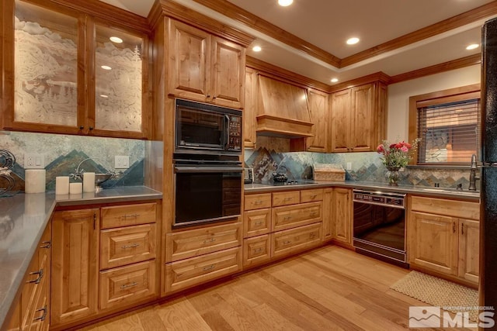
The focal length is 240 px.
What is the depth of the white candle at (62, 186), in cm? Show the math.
Opposite edges: (62, 176), (62, 194)
Physical size ≈ 14.8 cm
Apparent size = 194 - 176 = 18 px
Distance = focal length · physical size / apparent size = 240 · 14.8 / 18 = 197.3 cm
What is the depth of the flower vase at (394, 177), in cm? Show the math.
Opposite edges: (393, 166), (393, 186)
Physical size ≈ 26.6 cm
Apparent size = 186 - 166 = 20 px
Distance = focal length · physical size / apparent size = 240 · 26.6 / 20 = 319.2 cm
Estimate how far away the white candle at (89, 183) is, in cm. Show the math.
Opposite edges: (88, 172), (88, 192)
Physical size ≈ 17.5 cm
Apparent size = 192 - 172 = 20 px
Distance = focal length · physical size / apparent size = 240 · 17.5 / 20 = 210.0 cm
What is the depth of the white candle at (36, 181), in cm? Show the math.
Opposite edges: (35, 168), (35, 193)
Physical size ≈ 19.7 cm
Apparent size = 193 - 168 = 25 px
Distance = focal length · physical size / apparent size = 240 · 19.7 / 25 = 189.1 cm
